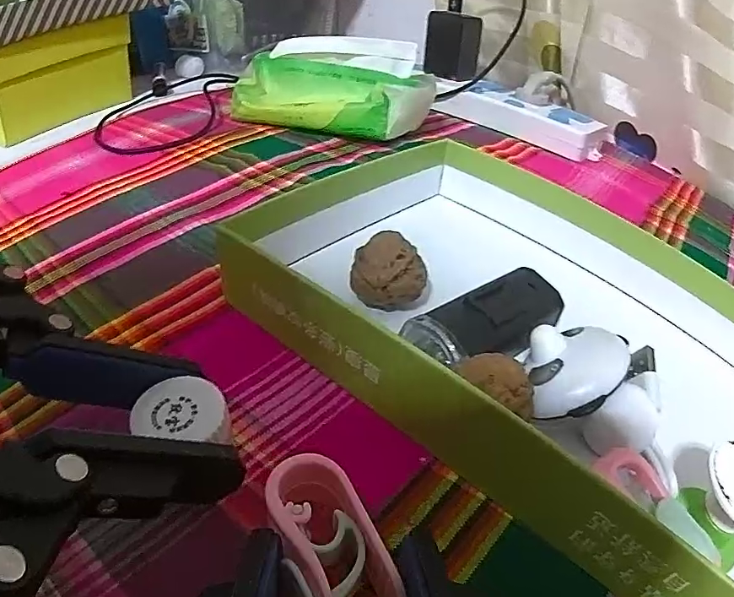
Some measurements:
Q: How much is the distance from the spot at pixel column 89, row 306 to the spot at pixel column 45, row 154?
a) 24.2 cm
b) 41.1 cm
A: a
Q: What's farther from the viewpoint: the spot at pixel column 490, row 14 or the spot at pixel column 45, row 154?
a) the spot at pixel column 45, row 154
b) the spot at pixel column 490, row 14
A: b
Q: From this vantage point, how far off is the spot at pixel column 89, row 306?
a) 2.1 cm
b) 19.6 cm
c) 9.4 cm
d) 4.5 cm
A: b
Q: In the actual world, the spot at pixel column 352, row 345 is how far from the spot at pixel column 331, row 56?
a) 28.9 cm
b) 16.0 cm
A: a
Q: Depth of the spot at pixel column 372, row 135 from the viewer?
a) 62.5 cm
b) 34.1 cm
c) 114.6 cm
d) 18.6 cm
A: b
